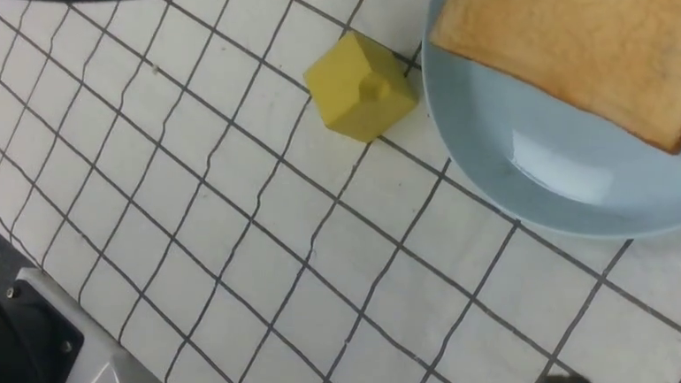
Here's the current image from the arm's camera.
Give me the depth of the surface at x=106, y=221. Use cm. about 53cm
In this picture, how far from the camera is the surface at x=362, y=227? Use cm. about 41cm
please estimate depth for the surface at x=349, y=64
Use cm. about 39cm
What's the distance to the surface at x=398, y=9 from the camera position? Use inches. about 16in
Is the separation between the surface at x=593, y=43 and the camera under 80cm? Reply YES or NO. YES
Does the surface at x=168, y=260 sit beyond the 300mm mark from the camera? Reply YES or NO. YES
